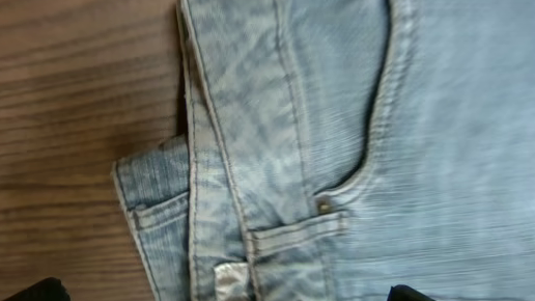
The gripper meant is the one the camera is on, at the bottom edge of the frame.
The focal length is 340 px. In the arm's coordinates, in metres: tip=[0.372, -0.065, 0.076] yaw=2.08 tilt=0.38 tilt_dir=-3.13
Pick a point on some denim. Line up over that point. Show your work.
Denim: pixel (358, 178)
Where the gripper would land: (196, 223)
Gap right in the picture ≈ 0.091 m
Gap up in the picture ≈ 0.023 m
Picture right, in the arm's axes = (cos(yaw), sin(yaw)) = (cos(2.08), sin(2.08)) = (-0.487, 0.873)
Picture up, in the arm's axes = (-sin(yaw), cos(yaw)) = (-0.873, -0.487)
Move = gap right × picture right + gap up × picture up = 0.091 × (-0.487, 0.873) + 0.023 × (-0.873, -0.487) = (-0.064, 0.068) m
New position = tip + move = (0.372, -0.065) + (-0.064, 0.068) = (0.308, 0.003) m
Length of the move = √((-0.064)² + 0.068²) = 0.093 m
Lined up before the move (within 0.02 m)? 0.093 ≥ 0.02, so no
